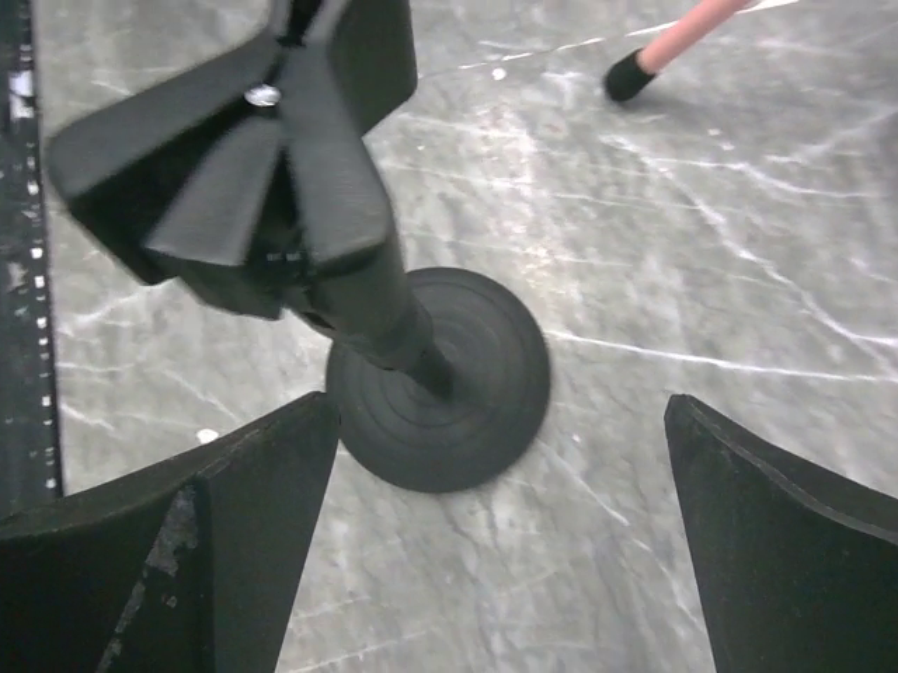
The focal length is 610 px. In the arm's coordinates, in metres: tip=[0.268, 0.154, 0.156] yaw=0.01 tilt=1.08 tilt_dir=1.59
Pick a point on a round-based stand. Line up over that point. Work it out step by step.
Round-based stand: at (437, 445)
Going straight down, the gripper lands at: (514, 436)
Error right in the picture ≈ -0.036 m
Error up in the picture ≈ -0.005 m
Picture right, in the arm's axes = (cos(yaw), sin(yaw)) = (cos(0.01), sin(0.01)) = (1.000, 0.010)
Picture up, in the arm's axes = (-sin(yaw), cos(yaw)) = (-0.010, 1.000)
Move = error right · picture right + error up · picture up = -0.036 · (1.000, 0.010) + (-0.005) · (-0.010, 1.000) = (-0.036, -0.005) m
Target = tip + move = (0.268, 0.154) + (-0.036, -0.005) = (0.232, 0.149) m
Distance to move = √((-0.036)² + (-0.005)²) = 0.036 m
Lined up already (within 0.02 m)? 0.036 ≥ 0.02, so no
